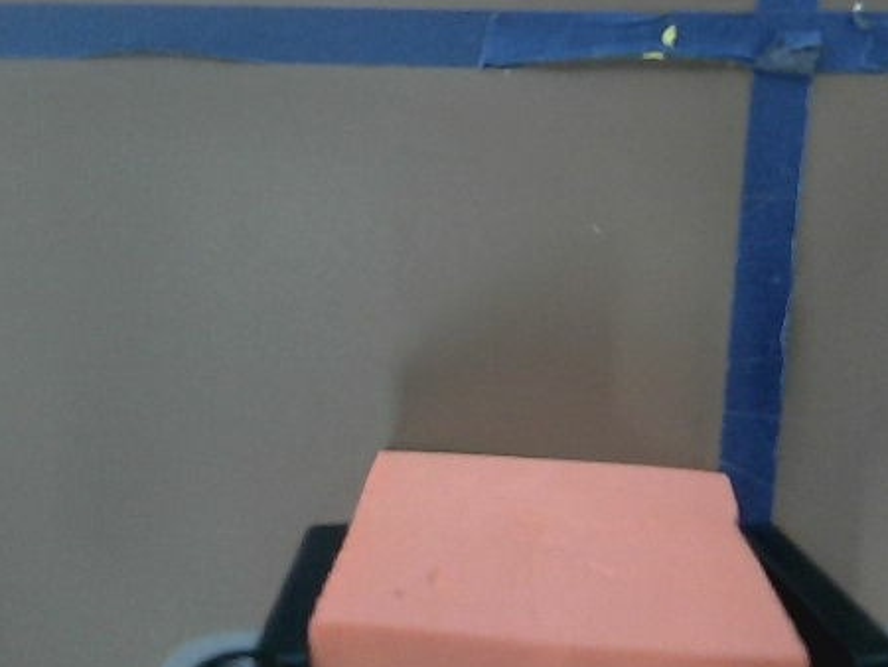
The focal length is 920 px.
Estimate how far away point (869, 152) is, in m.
0.155
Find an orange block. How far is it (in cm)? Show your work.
Position in the image: (502, 581)
Endpoints: (330, 578), (764, 578)
Apparent span = 764 - 330 = 434 px
Actual span ≈ 6.1 cm
Distance = focal length * actual span / apparent span = 920 * 6.1 / 434 = 12.9 cm
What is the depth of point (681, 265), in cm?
16.1
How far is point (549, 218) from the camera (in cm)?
16.3
